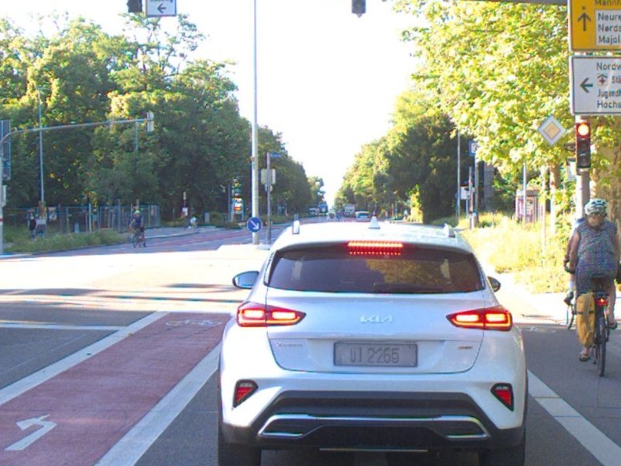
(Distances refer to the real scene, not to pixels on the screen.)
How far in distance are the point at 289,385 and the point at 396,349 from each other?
2.00ft

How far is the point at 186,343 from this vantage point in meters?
15.2

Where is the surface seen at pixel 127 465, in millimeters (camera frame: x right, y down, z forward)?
(-1124, 1369, 7772)

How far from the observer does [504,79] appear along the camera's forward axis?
25.0 meters

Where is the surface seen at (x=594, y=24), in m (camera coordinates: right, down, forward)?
(5.24, -3.68, 22.55)

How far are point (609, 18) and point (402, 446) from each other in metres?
17.4

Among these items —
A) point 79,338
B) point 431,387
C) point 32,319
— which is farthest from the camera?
point 32,319

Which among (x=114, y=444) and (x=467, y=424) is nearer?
(x=467, y=424)

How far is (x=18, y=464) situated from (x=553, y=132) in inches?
647

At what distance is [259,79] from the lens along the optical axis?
49112 mm

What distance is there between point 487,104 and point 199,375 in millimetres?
14710

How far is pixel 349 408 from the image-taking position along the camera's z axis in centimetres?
664

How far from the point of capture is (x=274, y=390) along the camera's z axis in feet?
22.4

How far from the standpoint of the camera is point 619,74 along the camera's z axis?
2260 cm

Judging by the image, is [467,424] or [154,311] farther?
[154,311]

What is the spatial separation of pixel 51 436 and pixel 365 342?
3.18m

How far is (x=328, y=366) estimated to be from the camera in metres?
6.73

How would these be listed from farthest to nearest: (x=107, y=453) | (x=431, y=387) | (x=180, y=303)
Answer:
(x=180, y=303) → (x=107, y=453) → (x=431, y=387)

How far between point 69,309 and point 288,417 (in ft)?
45.8

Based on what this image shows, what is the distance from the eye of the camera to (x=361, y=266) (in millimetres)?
6886

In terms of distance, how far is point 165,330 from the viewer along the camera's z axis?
661 inches

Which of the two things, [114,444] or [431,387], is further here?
[114,444]

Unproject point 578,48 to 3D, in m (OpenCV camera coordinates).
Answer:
(4.92, -3.23, 22.52)
